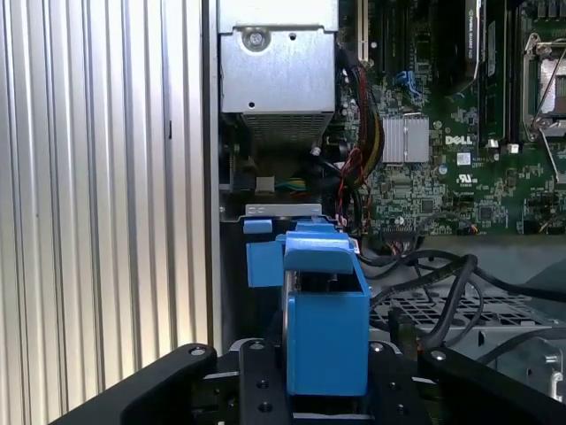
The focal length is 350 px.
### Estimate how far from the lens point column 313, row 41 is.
191 millimeters.

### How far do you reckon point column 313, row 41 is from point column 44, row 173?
298 millimeters.

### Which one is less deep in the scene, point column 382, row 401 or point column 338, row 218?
Point column 382, row 401.

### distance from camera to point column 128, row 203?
345 millimeters.

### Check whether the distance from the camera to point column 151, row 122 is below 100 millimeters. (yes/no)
No.

